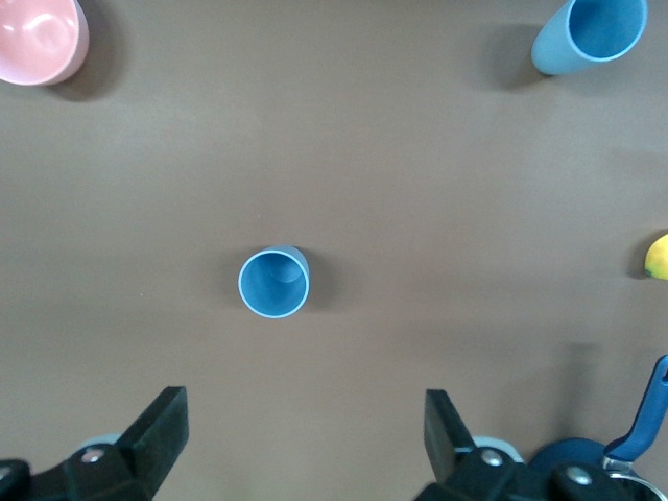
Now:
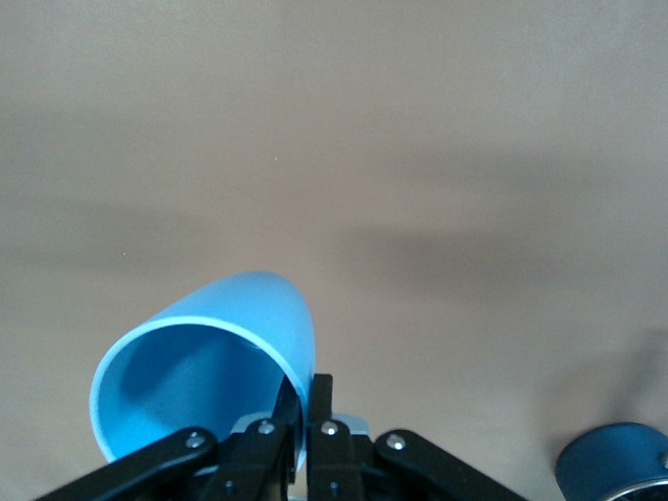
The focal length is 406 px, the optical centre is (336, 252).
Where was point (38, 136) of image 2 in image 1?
[89, 207]
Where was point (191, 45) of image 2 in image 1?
[202, 142]
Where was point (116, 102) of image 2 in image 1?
[147, 182]
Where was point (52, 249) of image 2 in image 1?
[87, 294]
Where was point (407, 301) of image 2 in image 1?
[366, 327]
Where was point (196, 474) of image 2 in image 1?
on the gripper
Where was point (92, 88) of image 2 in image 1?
[132, 173]
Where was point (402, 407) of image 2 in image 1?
[372, 430]
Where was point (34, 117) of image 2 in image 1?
[89, 194]
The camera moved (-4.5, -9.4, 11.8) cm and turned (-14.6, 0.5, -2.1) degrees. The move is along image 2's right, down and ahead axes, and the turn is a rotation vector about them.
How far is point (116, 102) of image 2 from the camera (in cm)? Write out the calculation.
Same point in image 1: (147, 182)
Lens distortion: small
Without the rotation = (147, 182) rotated by (14.6, -0.5, 2.1) degrees = (131, 60)
Parallax in y = 60 - 102 = -42 px
Pixels from centre = 60 - 252 = -192 px
Depth = (focal length * move down - pixels from centre * move ahead) / parallax = (406 * (-9.4) - (-192) * 11.8) / (-42) = (-3816.4 - (-2265.6)) / (-42) = -1550.8 / (-42) = 36.9 cm
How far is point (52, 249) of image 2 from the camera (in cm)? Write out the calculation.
Same point in image 1: (87, 294)
Lens distortion: small
Without the rotation = (87, 294) rotated by (14.6, -0.5, 2.1) degrees = (80, 180)
Parallax in y = 180 - 249 = -69 px
Pixels from centre = 180 - 252 = -72 px
Depth = (focal length * move down - pixels from centre * move ahead) / parallax = (406 * (-9.4) - (-72) * 11.8) / (-69) = (-3816.4 - (-849.6)) / (-69) = -2966.8 / (-69) = 43.0 cm
